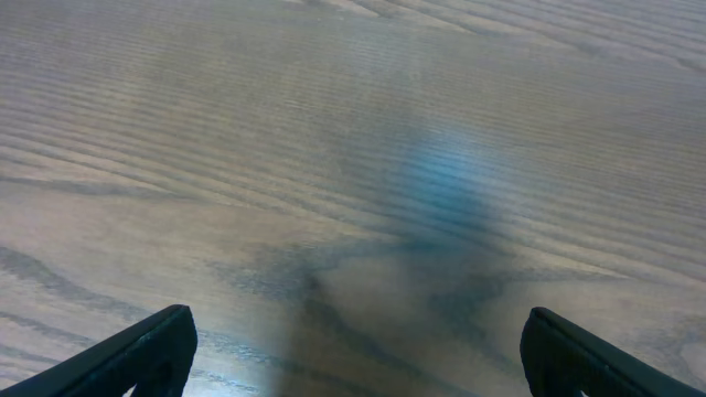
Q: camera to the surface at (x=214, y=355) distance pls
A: approx. 0.178 m
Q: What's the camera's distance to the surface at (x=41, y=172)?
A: approx. 0.214 m
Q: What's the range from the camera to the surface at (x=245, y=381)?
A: approx. 0.174 m
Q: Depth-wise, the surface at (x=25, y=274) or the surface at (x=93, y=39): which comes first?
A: the surface at (x=25, y=274)
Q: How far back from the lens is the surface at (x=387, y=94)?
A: approx. 0.252 m
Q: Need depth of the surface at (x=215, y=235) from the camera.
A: approx. 0.203 m
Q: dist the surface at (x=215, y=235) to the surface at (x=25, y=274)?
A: approx. 0.099 m
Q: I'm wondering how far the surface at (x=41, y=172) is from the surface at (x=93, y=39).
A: approx. 0.112 m
